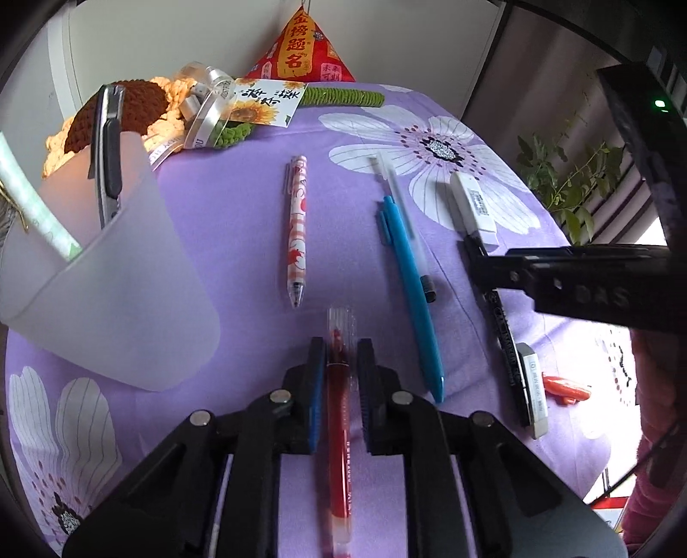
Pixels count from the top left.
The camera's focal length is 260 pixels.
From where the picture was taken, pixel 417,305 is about 14.0 centimeters away.
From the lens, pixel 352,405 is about 11.5 centimeters away.
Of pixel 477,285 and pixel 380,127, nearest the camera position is pixel 477,285.
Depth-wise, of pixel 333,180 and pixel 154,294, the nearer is pixel 154,294.
